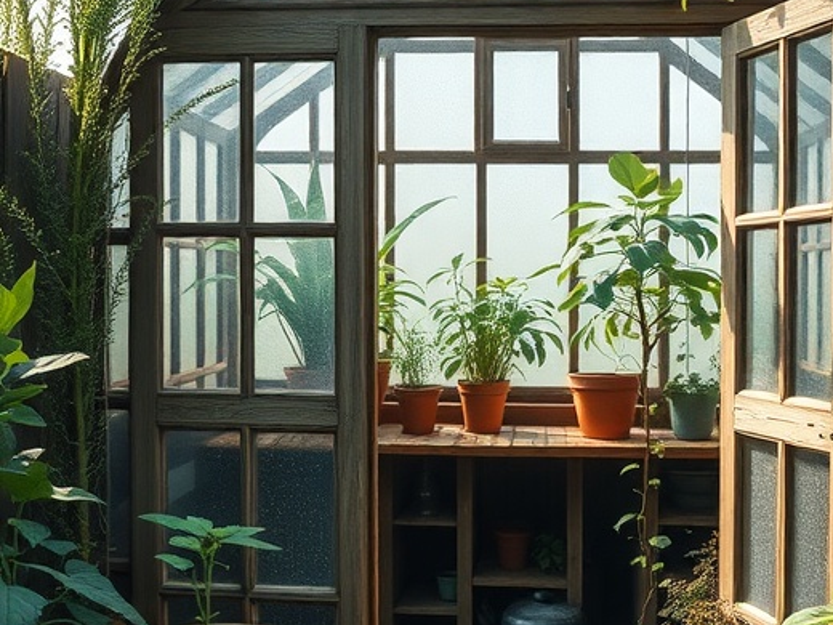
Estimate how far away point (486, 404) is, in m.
5.242
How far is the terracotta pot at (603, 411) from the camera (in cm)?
508.6
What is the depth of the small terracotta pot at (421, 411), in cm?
521.1
